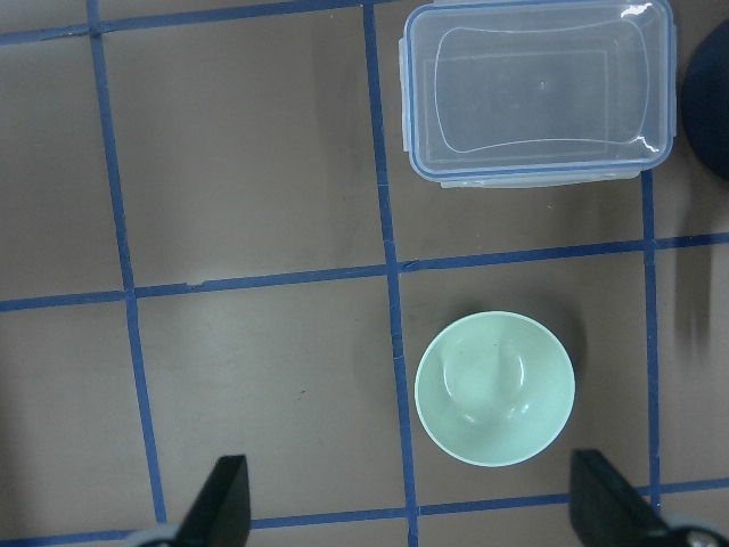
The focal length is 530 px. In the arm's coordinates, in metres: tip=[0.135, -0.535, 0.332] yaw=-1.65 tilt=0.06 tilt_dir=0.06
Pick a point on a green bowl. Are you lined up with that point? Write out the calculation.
Green bowl: at (494, 381)
Going straight down, the gripper lands at: (384, 317)
Offset right in the picture ≈ 0.103 m
Offset up in the picture ≈ -0.061 m
Picture right, in the arm's axes = (cos(yaw), sin(yaw)) = (cos(-1.65), sin(-1.65)) = (-0.079, -0.997)
Picture up, in the arm's axes = (-sin(yaw), cos(yaw)) = (0.997, -0.079)
Move = offset right × picture right + offset up × picture up = 0.103 × (-0.079, -0.997) + (-0.061) × (0.997, -0.079) = (-0.069, -0.098) m
New position = tip + move = (0.135, -0.535) + (-0.069, -0.098) = (0.066, -0.633) m
Distance to move = √((-0.069)² + (-0.098)²) = 0.120 m
Lined up (within 0.02 m)? 0.120 ≥ 0.02, so no
